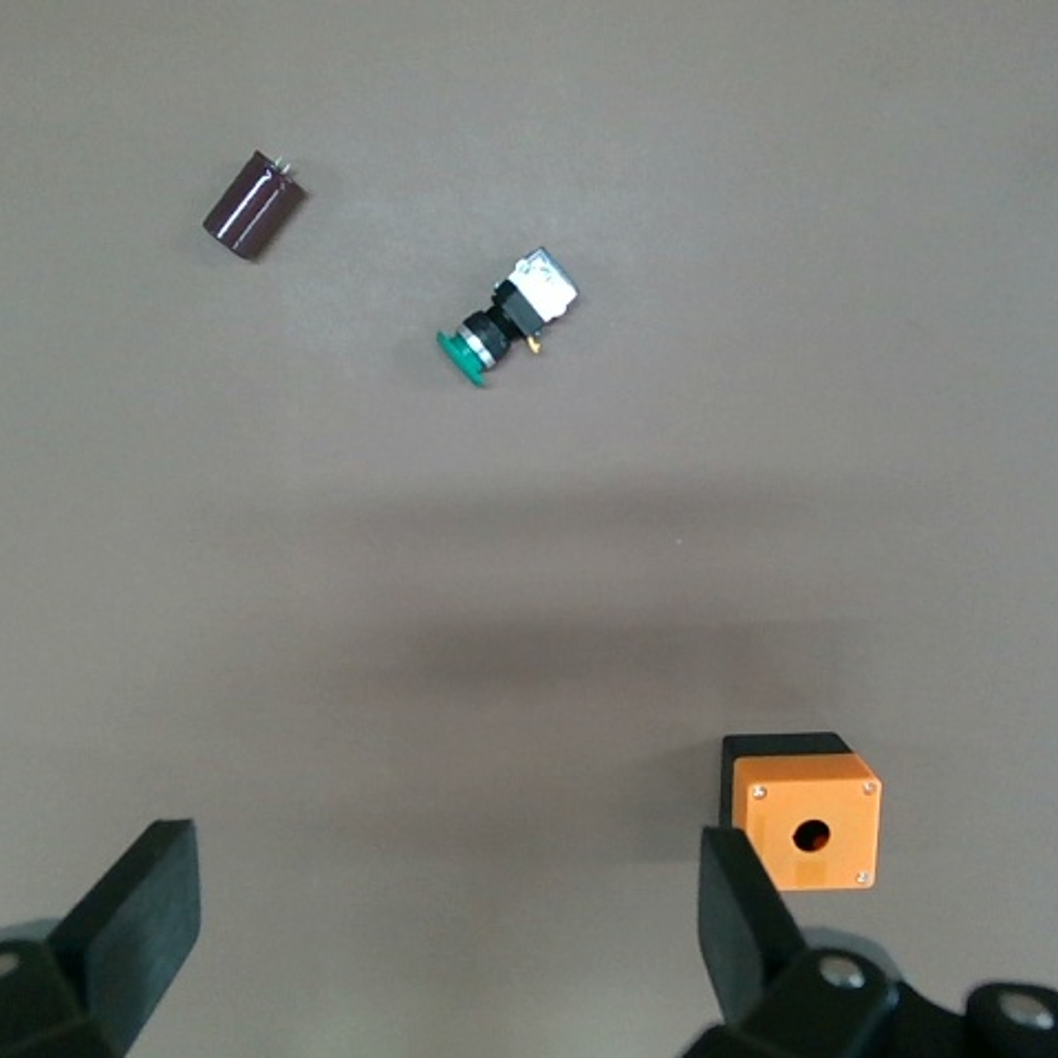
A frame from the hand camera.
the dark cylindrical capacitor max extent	5.5 centimeters
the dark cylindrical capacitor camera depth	45.9 centimeters
